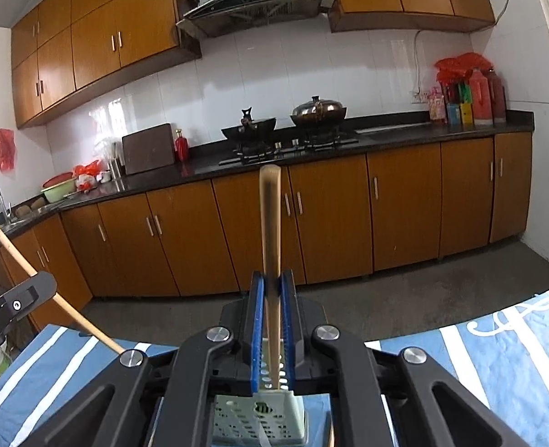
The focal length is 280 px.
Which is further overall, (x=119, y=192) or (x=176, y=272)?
(x=176, y=272)

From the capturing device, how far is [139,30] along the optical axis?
4.043ft

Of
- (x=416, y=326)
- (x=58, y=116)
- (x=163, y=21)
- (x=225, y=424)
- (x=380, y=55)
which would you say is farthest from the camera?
(x=58, y=116)

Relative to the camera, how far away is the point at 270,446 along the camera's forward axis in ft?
0.850

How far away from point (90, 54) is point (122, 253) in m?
1.325

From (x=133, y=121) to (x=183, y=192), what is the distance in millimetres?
949

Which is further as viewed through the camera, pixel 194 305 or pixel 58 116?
pixel 58 116

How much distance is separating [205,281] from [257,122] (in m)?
0.934

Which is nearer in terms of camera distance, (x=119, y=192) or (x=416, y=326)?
(x=416, y=326)

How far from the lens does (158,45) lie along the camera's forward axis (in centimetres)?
127.3

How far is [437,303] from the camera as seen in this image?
120.8cm

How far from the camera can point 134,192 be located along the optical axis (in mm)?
1400

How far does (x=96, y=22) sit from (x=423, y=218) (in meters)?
2.343

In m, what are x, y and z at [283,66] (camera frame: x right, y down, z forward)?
(0.061, -1.017, 1.632)

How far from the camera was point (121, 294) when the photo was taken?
66.58 inches

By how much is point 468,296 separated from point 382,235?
591 millimetres

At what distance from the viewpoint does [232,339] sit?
80mm

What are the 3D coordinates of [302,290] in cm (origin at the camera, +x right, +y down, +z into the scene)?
(16.0, 38.8, 159.5)

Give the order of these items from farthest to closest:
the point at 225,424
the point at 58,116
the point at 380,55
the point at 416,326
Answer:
the point at 58,116 → the point at 380,55 → the point at 416,326 → the point at 225,424

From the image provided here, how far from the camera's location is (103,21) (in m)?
1.195

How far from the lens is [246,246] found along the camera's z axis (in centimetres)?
147.7

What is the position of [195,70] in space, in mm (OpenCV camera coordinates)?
(-540, -1038, 1665)

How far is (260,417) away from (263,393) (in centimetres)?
5.7
